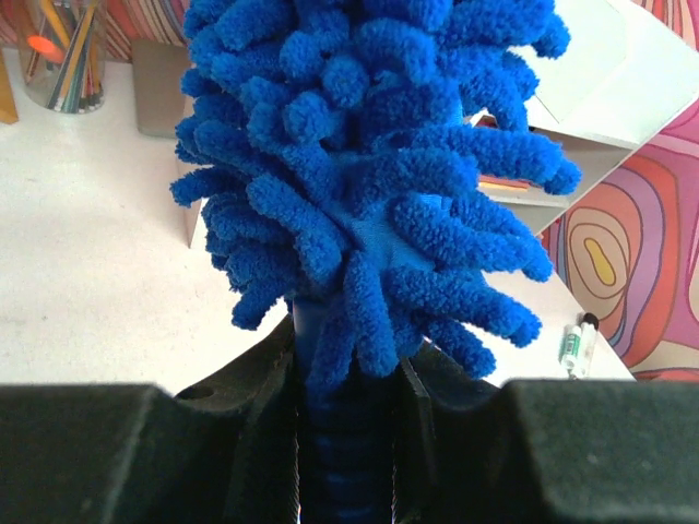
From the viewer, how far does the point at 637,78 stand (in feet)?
1.965

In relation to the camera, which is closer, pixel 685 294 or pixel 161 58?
pixel 161 58

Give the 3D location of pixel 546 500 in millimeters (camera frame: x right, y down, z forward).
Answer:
(16, 19, 34)

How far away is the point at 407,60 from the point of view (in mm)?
74

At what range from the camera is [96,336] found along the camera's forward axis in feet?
1.264

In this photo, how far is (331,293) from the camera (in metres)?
0.092

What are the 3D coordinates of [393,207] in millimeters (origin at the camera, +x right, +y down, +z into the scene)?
(9, -11, 87)

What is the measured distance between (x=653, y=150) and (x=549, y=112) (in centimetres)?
31.6

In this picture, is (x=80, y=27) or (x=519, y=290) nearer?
(x=80, y=27)

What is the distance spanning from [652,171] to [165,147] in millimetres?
748

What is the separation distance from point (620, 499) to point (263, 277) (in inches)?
3.17

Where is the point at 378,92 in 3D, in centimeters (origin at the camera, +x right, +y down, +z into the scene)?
(0.5, -3.2, 8.0)

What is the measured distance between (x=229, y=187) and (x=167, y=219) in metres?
0.430

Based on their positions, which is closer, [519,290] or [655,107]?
[655,107]

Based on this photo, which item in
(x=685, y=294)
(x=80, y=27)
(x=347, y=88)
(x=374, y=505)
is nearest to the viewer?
(x=347, y=88)

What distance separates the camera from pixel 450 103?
75 mm

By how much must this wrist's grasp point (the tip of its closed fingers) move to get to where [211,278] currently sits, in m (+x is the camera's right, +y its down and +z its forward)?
(-0.150, 0.001, 0.321)

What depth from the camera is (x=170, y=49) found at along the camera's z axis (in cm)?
66.1

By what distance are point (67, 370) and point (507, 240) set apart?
1.306ft

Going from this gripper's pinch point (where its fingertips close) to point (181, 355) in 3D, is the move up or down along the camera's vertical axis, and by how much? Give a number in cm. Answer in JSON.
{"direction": "down", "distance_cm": 7.2}

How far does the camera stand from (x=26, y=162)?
456mm

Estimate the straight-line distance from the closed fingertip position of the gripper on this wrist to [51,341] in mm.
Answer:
341

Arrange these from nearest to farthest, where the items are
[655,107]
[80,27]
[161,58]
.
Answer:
1. [80,27]
2. [655,107]
3. [161,58]

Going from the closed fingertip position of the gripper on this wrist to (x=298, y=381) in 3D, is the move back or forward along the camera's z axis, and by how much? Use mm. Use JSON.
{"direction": "back", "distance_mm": 48}

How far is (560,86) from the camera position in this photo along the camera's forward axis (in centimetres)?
49.4

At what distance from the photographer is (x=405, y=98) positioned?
77 millimetres
